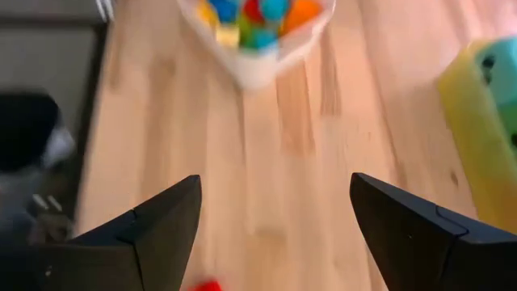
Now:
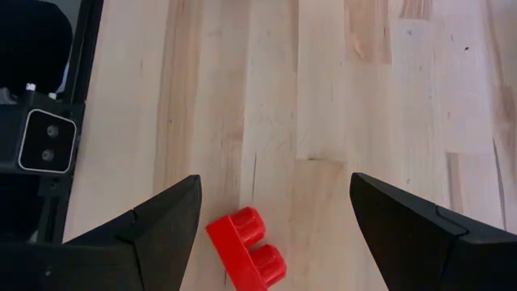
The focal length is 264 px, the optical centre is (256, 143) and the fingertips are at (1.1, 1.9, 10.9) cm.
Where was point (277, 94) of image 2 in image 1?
[231, 184]
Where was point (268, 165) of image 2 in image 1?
[226, 242]
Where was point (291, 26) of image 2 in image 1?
[239, 130]
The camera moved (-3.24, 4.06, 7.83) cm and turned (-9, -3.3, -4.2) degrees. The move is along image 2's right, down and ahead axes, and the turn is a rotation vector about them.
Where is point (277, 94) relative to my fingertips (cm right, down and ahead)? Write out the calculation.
Match in image 1: (231, 184)
Lens distortion: small
Without the rotation = (231, 184) rotated by (9, 3.3, 4.2) degrees = (245, 141)
Disparity in y = 141 − 94 = 47 px
Pixels from centre = 141 − 143 = -2 px
Depth = (focal length × move down − pixels from centre × move ahead) ÷ disparity = (264 × 4.06 − (-2) × 7.83) ÷ 47 = (1071.84 − (-15.66)) ÷ 47 = 1087.5 ÷ 47 = 23.1 cm
Right of the camera = (x − centre x) × depth ÷ focal length = (277 − 256) × 23.1 ÷ 264 = 1.8 cm
Down from the camera = (y − centre y) × depth ÷ focal length = (94 − 143) × 23.1 ÷ 264 = -4.3 cm
Offset = (right, down, depth) − fingertips = (1.8, -4.3, 23.1) − (1.1, 1.9, 10.9) = (0.7, -6.2, 12.2) cm
If I closed now, would that point be between the fingertips? no
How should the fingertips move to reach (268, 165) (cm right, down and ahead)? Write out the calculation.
Match in image 1: (226, 242)
Lens distortion: small
Without the rotation = (226, 242) rotated by (9, 3.3, 4.2) degrees = (237, 195)
Disparity in x = 237 − 268 = -31 px
Pixels from centre = 237 − 256 = -19 px
Depth = (focal length × move right − pixels from centre × move ahead) ÷ disparity = (264 × (-3.24) − (-19) × 7.83) ÷ (-31) = (-855.36 − (-148.77)) ÷ (-31) = -706.59 ÷ (-31) = 22.8 cm
Right of the camera = (x − centre x) × depth ÷ focal length = (268 − 256) × 22.8 ÷ 264 = 1.0 cm
Down from the camera = (y − centre y) × depth ÷ focal length = (165 − 143) × 22.8 ÷ 264 = 1.9 cm
Offset = (right, down, depth) − fingertips = (1.0, 1.9, 22.8) − (1.1, 1.9, 10.9) = (-0.1, 0.0, 11.9) cm
If I closed now, would that point be between the fingertips? no
